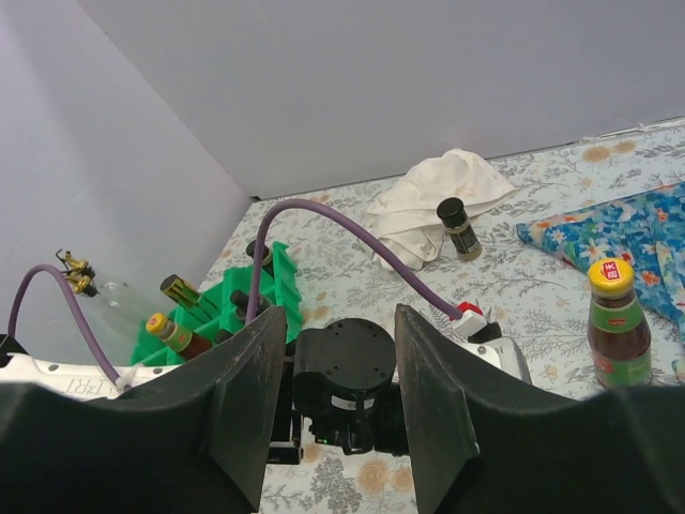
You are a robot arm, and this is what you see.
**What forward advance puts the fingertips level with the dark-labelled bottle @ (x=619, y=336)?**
roughly 11.1 centimeters

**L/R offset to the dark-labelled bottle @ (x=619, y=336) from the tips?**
right: 25.1 centimeters

